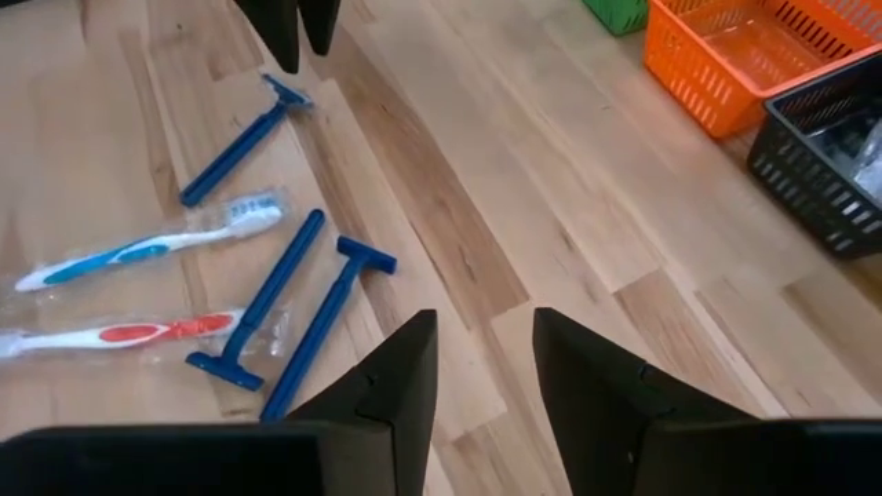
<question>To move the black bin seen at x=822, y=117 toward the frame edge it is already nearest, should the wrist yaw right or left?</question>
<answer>Left</answer>
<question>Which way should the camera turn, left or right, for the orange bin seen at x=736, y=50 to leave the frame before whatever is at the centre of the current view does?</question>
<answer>Left</answer>
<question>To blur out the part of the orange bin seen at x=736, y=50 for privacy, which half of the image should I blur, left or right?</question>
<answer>Right</answer>
